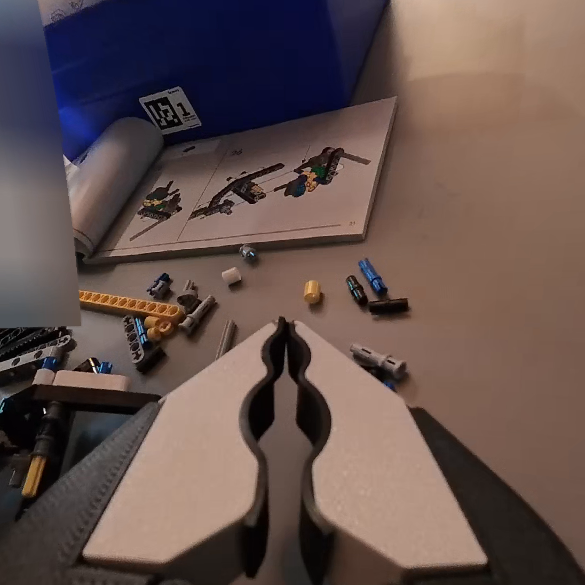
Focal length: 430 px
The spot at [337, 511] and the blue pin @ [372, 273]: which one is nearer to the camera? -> The spot at [337, 511]
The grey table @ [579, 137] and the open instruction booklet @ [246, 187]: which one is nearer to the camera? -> The grey table
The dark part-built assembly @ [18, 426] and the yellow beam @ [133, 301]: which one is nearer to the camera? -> The dark part-built assembly
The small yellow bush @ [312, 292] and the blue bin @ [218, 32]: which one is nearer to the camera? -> The small yellow bush
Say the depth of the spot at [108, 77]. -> 33.7 centimetres
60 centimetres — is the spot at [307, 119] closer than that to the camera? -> Yes
